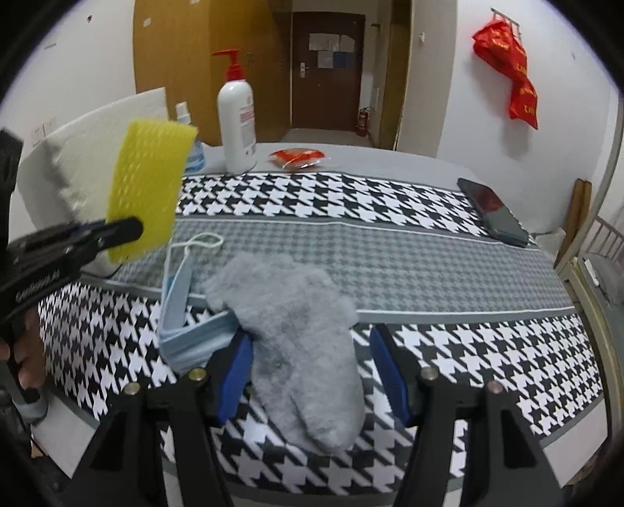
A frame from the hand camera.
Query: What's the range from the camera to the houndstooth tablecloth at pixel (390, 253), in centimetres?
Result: 21.4 centimetres
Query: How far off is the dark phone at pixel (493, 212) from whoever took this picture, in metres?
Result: 0.268 metres
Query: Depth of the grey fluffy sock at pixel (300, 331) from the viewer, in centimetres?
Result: 12.8 centimetres
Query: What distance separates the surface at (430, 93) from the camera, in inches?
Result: 40.1 inches
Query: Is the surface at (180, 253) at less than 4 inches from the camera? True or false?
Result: False
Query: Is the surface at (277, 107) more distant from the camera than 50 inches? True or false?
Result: True
